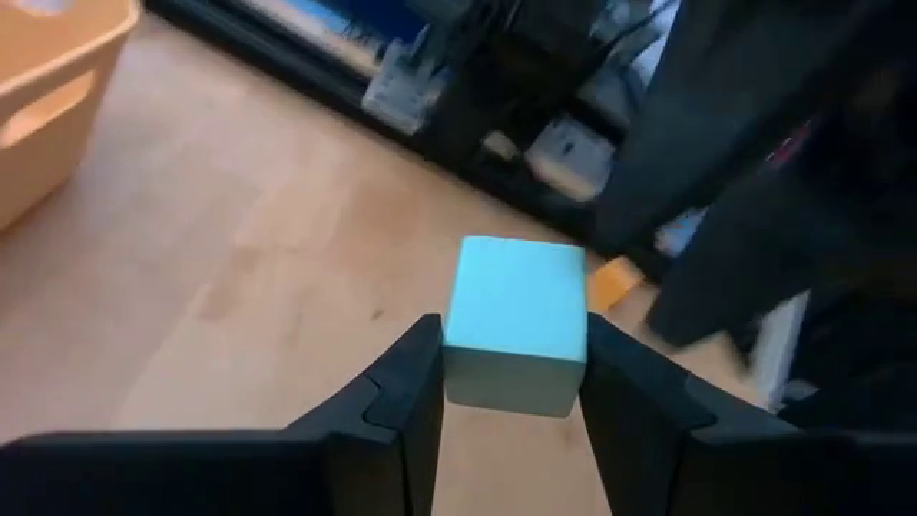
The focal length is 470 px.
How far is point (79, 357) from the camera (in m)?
0.161
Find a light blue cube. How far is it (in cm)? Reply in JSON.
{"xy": [513, 349], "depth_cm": 9.0}
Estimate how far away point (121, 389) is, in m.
0.161
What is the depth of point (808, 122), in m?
0.088
